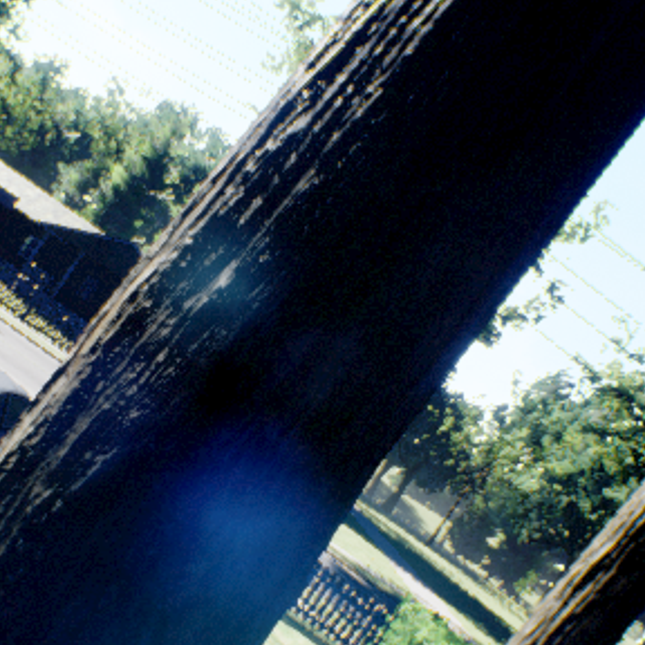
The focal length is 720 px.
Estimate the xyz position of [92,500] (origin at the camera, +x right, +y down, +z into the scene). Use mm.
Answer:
(-443, 344, 1307)

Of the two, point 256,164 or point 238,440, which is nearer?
point 238,440

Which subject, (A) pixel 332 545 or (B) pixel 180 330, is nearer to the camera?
(B) pixel 180 330

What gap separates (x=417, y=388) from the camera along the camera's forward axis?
5.00 feet

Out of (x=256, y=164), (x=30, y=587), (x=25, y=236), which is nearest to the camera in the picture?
(x=30, y=587)

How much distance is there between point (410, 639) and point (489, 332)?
905 inches

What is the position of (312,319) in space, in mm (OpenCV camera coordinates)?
(-26, -1, 1401)

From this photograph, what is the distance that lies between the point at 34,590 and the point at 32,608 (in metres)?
0.03

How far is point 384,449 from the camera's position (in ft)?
4.98

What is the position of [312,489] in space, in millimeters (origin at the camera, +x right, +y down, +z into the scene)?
(-25, 341, 1431)

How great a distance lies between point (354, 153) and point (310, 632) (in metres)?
14.9

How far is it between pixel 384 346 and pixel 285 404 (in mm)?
229

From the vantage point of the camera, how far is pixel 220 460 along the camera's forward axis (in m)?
1.34

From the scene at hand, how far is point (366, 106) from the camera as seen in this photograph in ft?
4.90

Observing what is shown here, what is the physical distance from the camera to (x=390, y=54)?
1.54 metres

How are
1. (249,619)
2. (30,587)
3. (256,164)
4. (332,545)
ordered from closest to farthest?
(30,587) < (249,619) < (256,164) < (332,545)

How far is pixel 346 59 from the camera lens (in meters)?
1.58

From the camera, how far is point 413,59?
1.50 meters

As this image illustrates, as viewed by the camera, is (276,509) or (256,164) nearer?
(276,509)

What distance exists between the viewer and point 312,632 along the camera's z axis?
48.4 ft

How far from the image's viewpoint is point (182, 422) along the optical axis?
1.35 meters

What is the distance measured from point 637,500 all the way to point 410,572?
39219 mm

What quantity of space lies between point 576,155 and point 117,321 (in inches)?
39.9
